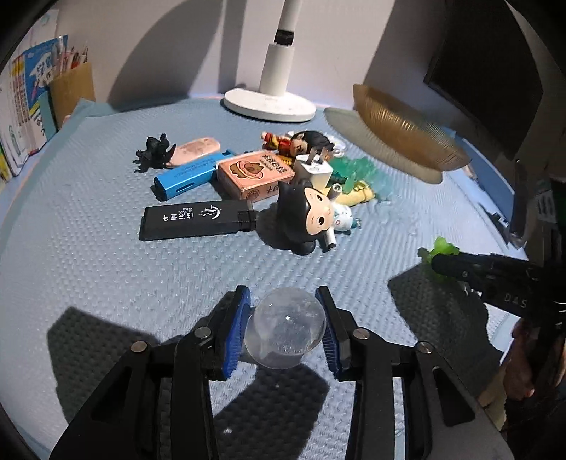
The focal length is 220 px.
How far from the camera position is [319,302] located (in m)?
0.103

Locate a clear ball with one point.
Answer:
(285, 327)

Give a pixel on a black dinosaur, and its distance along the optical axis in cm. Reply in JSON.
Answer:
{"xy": [154, 153], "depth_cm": 17.2}

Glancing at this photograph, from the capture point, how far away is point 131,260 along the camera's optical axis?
0.130m

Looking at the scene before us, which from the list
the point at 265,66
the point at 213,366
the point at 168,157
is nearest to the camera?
the point at 213,366

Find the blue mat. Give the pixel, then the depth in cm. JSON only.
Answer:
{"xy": [106, 276], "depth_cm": 11.7}

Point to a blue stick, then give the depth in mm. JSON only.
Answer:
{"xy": [188, 175], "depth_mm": 172}

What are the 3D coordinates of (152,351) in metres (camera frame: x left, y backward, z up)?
(0.051, -0.067, -0.046)

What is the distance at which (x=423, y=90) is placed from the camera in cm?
39.2

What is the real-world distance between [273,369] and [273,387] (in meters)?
0.012

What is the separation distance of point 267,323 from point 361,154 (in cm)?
28.6

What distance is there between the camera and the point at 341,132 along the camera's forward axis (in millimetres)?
321

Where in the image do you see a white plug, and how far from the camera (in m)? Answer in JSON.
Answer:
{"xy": [315, 169], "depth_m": 0.171}

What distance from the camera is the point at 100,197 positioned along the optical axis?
0.152 m

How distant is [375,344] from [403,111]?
0.530 metres

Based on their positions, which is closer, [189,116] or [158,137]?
[158,137]

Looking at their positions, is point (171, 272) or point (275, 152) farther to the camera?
point (275, 152)

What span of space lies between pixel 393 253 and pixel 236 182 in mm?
158

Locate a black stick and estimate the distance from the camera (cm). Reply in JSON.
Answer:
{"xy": [195, 219], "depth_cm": 14.6}

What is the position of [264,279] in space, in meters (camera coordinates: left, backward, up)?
(0.011, -0.148, -0.030)

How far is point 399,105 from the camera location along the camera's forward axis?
0.382 meters

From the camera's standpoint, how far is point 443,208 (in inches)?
10.69

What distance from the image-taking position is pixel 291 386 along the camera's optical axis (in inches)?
4.21
